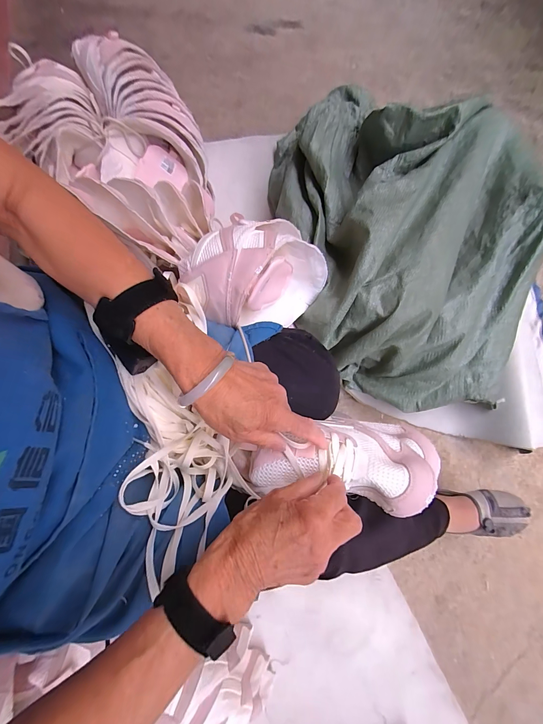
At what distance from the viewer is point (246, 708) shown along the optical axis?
1.553 feet

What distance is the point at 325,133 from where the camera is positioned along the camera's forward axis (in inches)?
25.19

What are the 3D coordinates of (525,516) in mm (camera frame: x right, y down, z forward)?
(474, 287, 561)

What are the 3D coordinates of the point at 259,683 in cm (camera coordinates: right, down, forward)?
(-2.0, 55.5, 51.8)

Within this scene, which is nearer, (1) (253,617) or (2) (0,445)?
(2) (0,445)

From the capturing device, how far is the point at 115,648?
0.20 m

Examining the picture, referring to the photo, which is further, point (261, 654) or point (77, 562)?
point (261, 654)

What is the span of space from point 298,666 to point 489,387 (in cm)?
67.3

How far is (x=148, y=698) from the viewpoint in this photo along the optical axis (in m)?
0.19

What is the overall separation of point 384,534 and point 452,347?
355 mm

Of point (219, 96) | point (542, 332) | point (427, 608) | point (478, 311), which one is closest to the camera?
point (478, 311)

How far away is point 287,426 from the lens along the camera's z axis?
0.906ft

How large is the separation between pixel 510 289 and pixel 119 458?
0.67m

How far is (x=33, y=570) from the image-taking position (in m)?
0.26

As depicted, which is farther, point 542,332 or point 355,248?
point 542,332

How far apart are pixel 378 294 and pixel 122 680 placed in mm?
525

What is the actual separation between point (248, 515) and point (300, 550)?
4.9 cm

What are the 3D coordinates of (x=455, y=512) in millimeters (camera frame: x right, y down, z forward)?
(350, 286, 572)

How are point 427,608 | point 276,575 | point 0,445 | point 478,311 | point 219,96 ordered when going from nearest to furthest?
point 0,445, point 276,575, point 478,311, point 427,608, point 219,96

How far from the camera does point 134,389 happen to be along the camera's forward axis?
1.025ft

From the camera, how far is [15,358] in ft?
0.68

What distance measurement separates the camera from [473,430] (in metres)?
0.69

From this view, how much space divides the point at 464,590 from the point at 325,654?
1.054ft
